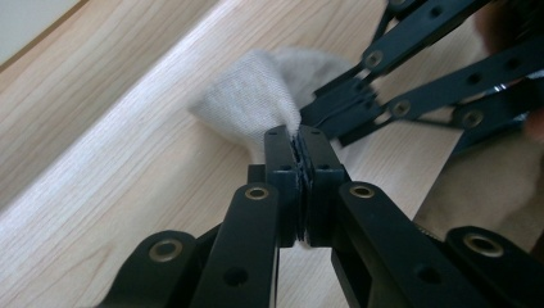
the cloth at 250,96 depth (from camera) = 3.7 inches.
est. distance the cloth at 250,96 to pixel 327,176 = 1.5 inches.
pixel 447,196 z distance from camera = 8.1 inches.
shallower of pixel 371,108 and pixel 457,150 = Pixel 371,108.
